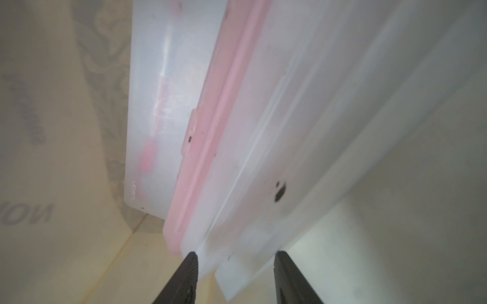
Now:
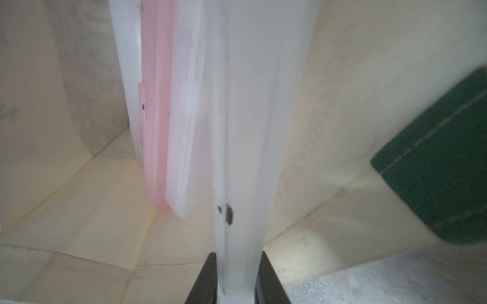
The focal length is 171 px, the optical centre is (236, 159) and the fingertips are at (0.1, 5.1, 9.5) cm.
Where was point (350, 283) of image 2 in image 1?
out of view
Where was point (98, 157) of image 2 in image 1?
[138, 232]
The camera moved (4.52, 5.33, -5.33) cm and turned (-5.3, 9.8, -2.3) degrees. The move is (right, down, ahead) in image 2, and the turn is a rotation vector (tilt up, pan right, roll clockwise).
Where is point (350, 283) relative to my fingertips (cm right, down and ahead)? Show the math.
Same point in image 1: out of view, so can't triangulate
Estimated depth ≈ 11.2 cm
Right of the camera ≈ 7.5 cm
Down from the camera ≈ 7.6 cm
From the fingertips = (right, down, depth) - fingertips = (7.5, 7.6, 11.2) - (0.1, 5.1, 9.5) = (7.4, 2.5, 1.7) cm
Between the fingers? no
